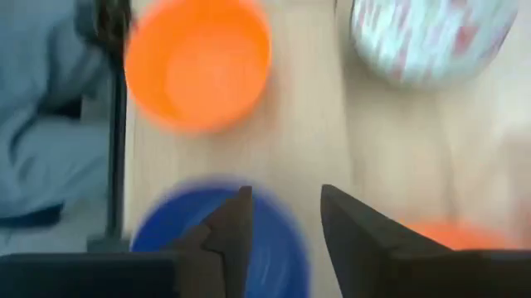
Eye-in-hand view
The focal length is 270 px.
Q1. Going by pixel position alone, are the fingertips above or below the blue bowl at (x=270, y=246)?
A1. above

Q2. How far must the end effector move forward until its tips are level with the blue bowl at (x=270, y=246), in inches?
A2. 3 in

